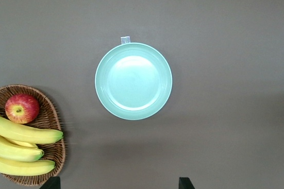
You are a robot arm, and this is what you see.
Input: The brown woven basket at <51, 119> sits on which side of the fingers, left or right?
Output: That's left.
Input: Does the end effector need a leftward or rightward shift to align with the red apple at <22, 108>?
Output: Left, that's it.
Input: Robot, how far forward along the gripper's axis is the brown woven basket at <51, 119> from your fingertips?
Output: Around 366 mm to go.
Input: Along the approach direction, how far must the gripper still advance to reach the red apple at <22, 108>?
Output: The red apple at <22, 108>: 317 mm.
